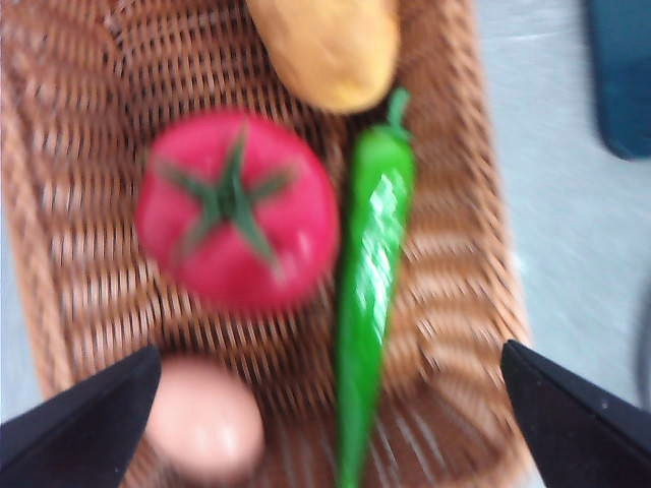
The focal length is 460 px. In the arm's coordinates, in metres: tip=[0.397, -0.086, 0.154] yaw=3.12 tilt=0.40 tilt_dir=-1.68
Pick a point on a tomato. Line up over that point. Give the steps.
Tomato: pixel (236, 211)
Going straight down, the gripper lands at: (327, 309)
Offset right in the picture ~ -0.035 m
Offset up in the picture ~ 0.043 m
Picture right, in the arm's axes = (cos(yaw), sin(yaw)) = (cos(3.12), sin(3.12)) = (-1.000, 0.022)
Picture up, in the arm's axes = (-sin(yaw), cos(yaw)) = (-0.022, -1.000)
Move = offset right * picture right + offset up * picture up = -0.035 * (-1.000, 0.022) + 0.043 * (-0.022, -1.000) = (0.034, -0.044) m
Goal = tip + move = (0.397, -0.086) + (0.034, -0.044) = (0.431, -0.130) m
Distance to move = sqrt(0.034**2 + (-0.044)**2) = 0.056 m
Lined up before moving (within 0.02 m)? 0.056 >= 0.02, so no
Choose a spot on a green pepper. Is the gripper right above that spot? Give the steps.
Green pepper: pixel (370, 264)
Going straight down, the gripper lands at: (327, 309)
Offset right in the picture ~ 0.019 m
Offset up in the picture ~ 0.023 m
Picture right, in the arm's axes = (cos(yaw), sin(yaw)) = (cos(3.12), sin(3.12)) = (-1.000, 0.022)
Picture up, in the arm's axes = (-sin(yaw), cos(yaw)) = (-0.022, -1.000)
Move = offset right * picture right + offset up * picture up = 0.019 * (-1.000, 0.022) + 0.023 * (-0.022, -1.000) = (-0.020, -0.023) m
Goal = tip + move = (0.397, -0.086) + (-0.020, -0.023) = (0.377, -0.109) m
Distance to move = sqrt((-0.020)**2 + (-0.023)**2) = 0.030 m
Lined up (within 0.02 m)? 0.030 >= 0.02, so no
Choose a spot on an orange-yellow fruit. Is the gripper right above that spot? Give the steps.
Orange-yellow fruit: pixel (328, 49)
Going straight down, the gripper lands at: (327, 309)
Offset right in the picture ~ 0.000 m
Offset up in the picture ~ 0.112 m
Picture right, in the arm's axes = (cos(yaw), sin(yaw)) = (cos(3.12), sin(3.12)) = (-1.000, 0.022)
Picture up, in the arm's axes = (-sin(yaw), cos(yaw)) = (-0.022, -1.000)
Move = offset right * picture right + offset up * picture up = 0.000 * (-1.000, 0.022) + 0.112 * (-0.022, -1.000) = (-0.002, -0.112) m
Goal = tip + move = (0.397, -0.086) + (-0.002, -0.112) = (0.395, -0.198) m
Distance to move = sqrt((-0.002)**2 + (-0.112)**2) = 0.112 m
Lined up (within 0.02 m)? 0.112 >= 0.02, so no
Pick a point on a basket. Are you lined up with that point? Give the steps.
Basket: pixel (447, 253)
Going straight down, the gripper lands at: (327, 309)
Offset right in the picture ~ 0.054 m
Offset up in the picture ~ 0.028 m
Picture right, in the arm's axes = (cos(yaw), sin(yaw)) = (cos(3.12), sin(3.12)) = (-1.000, 0.022)
Picture up, in the arm's axes = (-sin(yaw), cos(yaw)) = (-0.022, -1.000)
Move = offset right * picture right + offset up * picture up = 0.054 * (-1.000, 0.022) + 0.028 * (-0.022, -1.000) = (-0.055, -0.027) m
Goal = tip + move = (0.397, -0.086) + (-0.055, -0.027) = (0.342, -0.113) m
Distance to move = sqrt((-0.055)**2 + (-0.027)**2) = 0.061 m
Lined up (within 0.02 m)? 0.061 >= 0.02, so no
